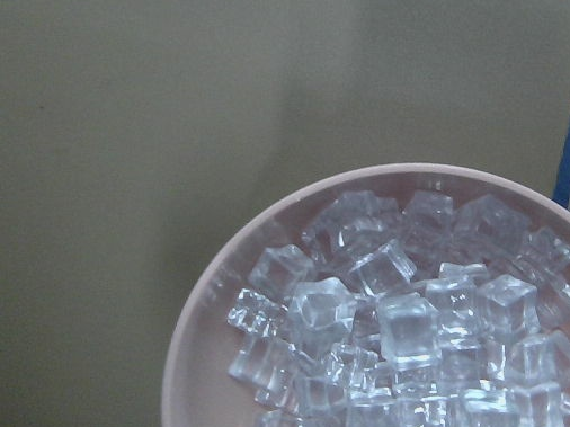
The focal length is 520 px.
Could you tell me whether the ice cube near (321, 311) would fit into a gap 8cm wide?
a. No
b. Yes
b.

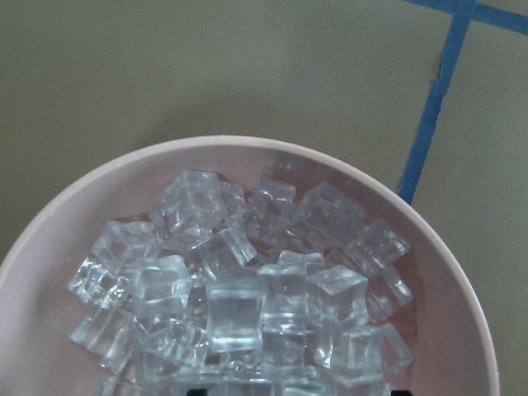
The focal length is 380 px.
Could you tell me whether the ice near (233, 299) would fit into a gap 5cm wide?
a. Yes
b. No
a.

